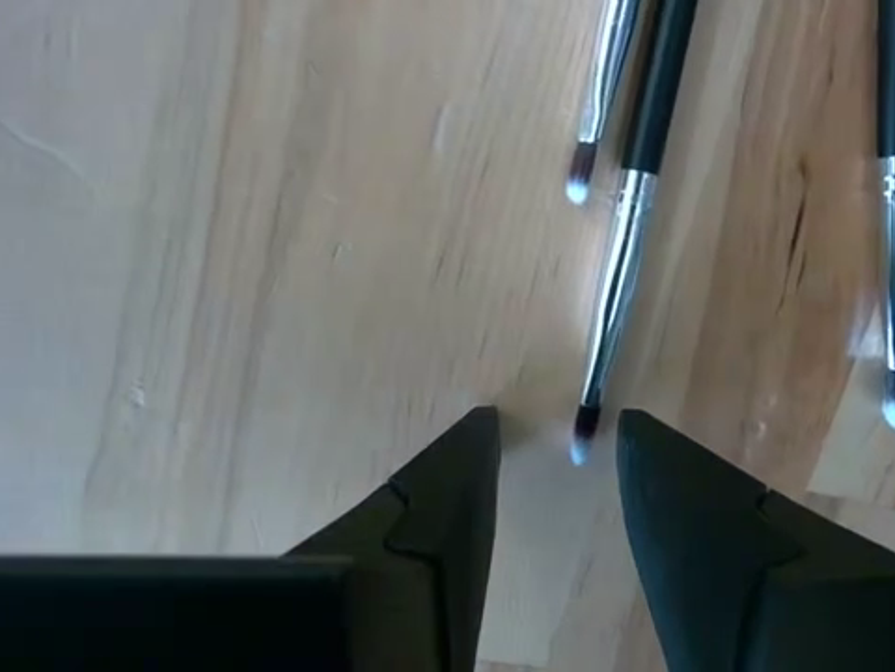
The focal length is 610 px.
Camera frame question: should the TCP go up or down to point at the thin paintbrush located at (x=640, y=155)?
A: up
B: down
A
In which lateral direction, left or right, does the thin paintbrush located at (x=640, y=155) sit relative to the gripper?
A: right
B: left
A
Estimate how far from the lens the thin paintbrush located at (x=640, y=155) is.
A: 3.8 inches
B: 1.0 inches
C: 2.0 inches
A
